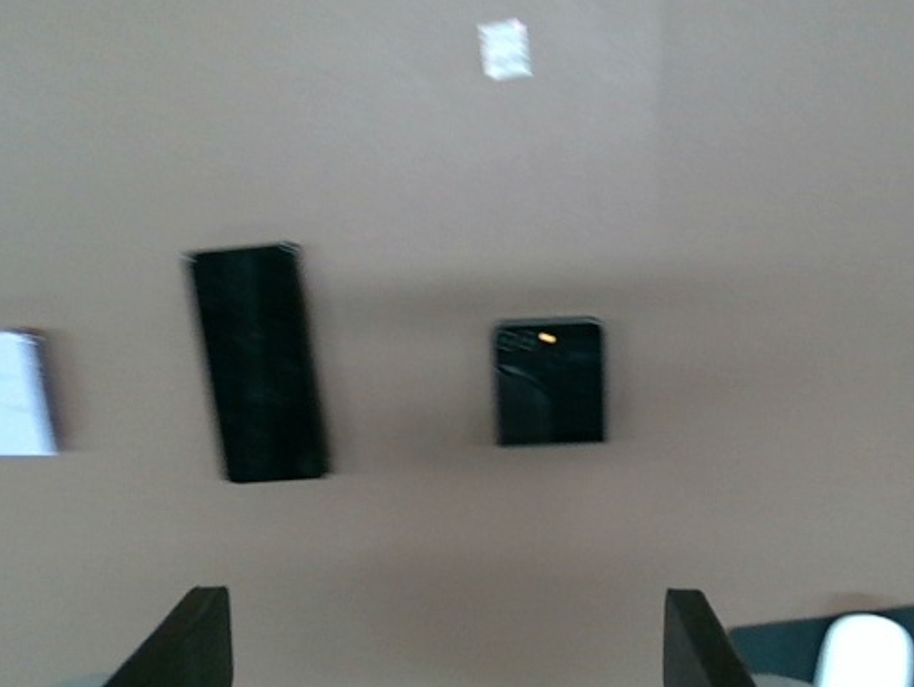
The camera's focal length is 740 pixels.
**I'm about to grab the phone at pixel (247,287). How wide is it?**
0.069 m

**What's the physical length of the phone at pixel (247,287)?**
0.156 m

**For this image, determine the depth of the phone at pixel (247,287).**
0.468 m

